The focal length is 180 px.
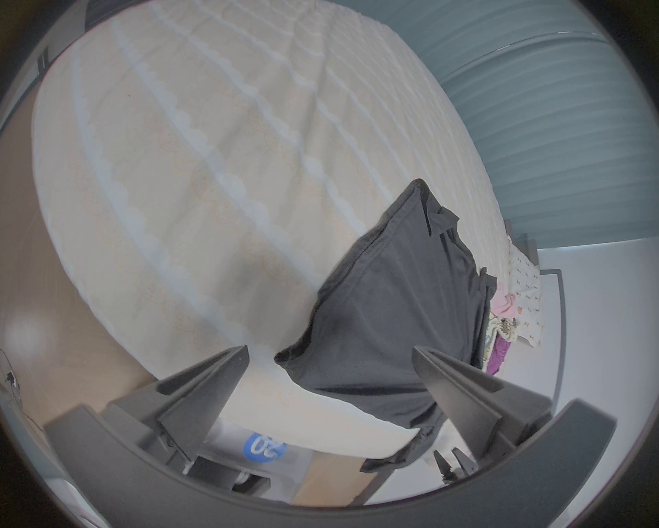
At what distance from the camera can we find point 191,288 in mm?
105

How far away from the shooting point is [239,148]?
0.13m

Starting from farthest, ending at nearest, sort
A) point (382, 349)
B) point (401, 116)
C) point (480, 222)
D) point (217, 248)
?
1. point (480, 222)
2. point (401, 116)
3. point (382, 349)
4. point (217, 248)

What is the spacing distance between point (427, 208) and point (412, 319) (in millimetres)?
172

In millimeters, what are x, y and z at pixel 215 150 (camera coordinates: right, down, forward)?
(-92, -92, 115)

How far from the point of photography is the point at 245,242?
12.8cm

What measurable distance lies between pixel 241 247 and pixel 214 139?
9.6cm

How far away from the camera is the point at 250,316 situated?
126 mm

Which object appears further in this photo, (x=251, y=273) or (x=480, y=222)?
(x=480, y=222)

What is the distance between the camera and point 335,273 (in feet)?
0.54

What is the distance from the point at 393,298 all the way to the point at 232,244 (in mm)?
179

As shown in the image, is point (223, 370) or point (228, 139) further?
point (228, 139)

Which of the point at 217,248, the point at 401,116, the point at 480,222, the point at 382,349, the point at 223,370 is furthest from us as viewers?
the point at 480,222

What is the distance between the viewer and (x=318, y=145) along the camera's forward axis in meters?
0.17

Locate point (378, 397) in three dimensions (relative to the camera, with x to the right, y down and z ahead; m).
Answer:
(0.059, 0.158, 0.177)

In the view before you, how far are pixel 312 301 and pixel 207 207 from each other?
113 mm

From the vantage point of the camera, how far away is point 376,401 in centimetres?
17.8

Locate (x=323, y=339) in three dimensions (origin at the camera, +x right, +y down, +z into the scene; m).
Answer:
(-0.005, 0.067, 0.151)

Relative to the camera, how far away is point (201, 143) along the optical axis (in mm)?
109

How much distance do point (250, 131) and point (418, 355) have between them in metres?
0.21

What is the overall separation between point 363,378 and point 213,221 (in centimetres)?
20.8

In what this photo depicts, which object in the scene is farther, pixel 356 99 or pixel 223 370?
pixel 356 99

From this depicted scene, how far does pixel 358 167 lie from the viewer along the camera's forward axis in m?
0.20
